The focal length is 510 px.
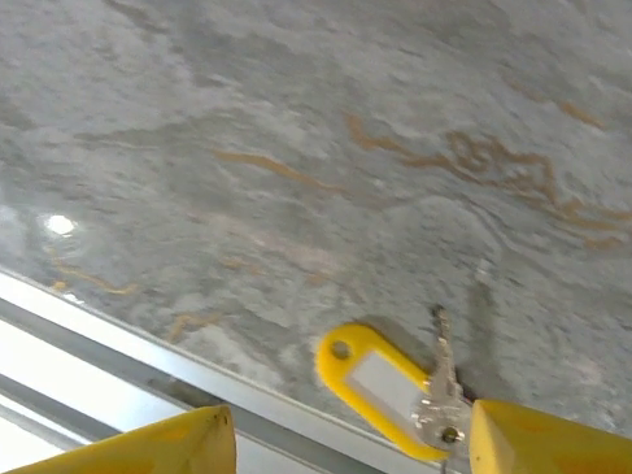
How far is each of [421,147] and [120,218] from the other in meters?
0.095

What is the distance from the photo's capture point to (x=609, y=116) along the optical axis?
112 mm

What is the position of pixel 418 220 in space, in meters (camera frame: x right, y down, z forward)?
(0.027, -0.004, 0.131)

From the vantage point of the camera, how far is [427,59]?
0.123 m

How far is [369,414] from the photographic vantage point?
5.71 inches

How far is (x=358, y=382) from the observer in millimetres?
145

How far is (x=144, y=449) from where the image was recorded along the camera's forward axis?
76mm

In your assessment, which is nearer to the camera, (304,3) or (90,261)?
(304,3)

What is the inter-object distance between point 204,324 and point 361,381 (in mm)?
51

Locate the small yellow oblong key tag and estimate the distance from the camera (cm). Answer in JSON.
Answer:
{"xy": [378, 386], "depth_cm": 14.4}

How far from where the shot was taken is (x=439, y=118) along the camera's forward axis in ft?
0.408

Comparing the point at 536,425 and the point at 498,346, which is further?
the point at 498,346

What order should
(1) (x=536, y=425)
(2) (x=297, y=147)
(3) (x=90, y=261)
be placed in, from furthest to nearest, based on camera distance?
(3) (x=90, y=261) > (2) (x=297, y=147) > (1) (x=536, y=425)

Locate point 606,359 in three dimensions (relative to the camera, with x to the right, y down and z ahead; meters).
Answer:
(0.073, 0.031, 0.123)

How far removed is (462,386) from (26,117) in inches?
6.09

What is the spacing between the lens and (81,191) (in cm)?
16.2

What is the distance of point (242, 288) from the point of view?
5.97 inches

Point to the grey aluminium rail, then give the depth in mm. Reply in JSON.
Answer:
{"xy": [87, 342], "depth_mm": 176}

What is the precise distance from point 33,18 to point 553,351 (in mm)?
176
